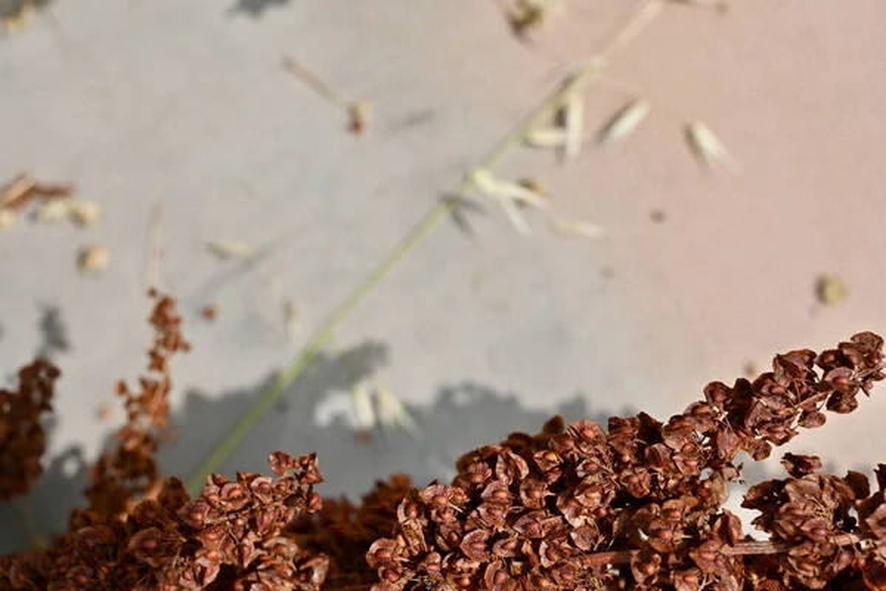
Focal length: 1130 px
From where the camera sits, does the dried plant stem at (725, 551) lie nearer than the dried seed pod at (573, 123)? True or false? True.
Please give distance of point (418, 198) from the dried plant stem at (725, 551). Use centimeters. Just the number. 12.3
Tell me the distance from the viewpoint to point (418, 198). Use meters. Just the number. 0.269
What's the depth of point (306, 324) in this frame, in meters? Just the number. 0.270
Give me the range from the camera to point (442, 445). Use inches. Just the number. 10.5
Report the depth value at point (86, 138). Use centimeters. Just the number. 27.1
